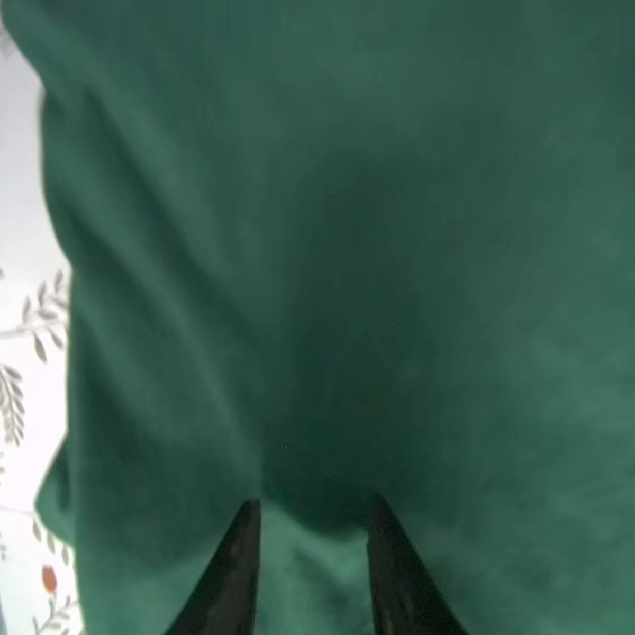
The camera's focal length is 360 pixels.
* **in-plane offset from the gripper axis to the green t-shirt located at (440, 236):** 3.7 centimetres right; 6.2 centimetres up
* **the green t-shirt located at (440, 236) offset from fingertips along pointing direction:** 3.5 centimetres
